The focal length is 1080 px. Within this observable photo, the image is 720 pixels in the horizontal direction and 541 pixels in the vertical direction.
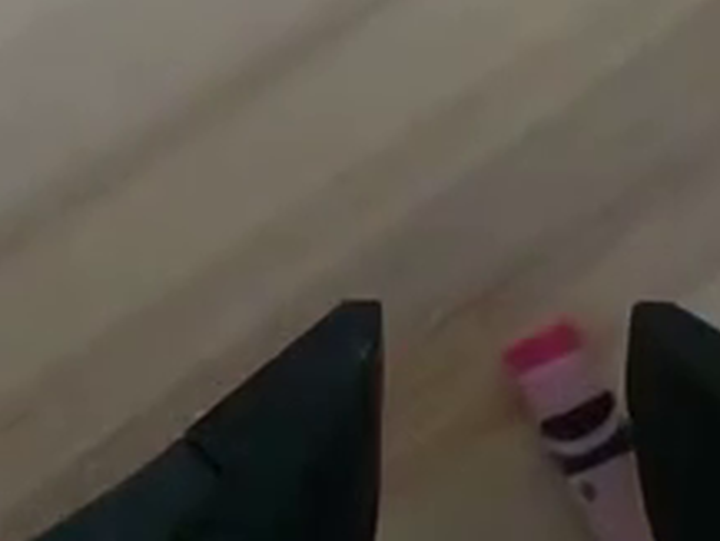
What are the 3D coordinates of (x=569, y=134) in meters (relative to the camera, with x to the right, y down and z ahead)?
(0.024, -0.016, 0.124)

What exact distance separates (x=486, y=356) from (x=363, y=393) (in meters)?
0.037

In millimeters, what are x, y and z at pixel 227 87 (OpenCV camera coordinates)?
(-16, -22, 127)

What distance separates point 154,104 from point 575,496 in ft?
0.216

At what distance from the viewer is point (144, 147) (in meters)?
0.127

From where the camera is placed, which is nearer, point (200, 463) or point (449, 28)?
point (200, 463)

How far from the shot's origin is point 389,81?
0.412 feet

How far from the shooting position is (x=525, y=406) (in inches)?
4.76

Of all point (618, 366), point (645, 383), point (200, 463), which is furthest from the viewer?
point (618, 366)

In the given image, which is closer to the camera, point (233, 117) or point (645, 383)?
point (645, 383)

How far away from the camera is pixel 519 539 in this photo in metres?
0.120

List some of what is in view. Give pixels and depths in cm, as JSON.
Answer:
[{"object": "pink crayon", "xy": [582, 466], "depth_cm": 11.9}]

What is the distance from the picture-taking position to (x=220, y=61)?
0.418 ft

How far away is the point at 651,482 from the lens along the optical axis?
0.098 metres

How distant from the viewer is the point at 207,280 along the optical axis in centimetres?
12.5

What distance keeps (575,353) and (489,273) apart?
13 mm

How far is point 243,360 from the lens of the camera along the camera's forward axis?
0.124 m
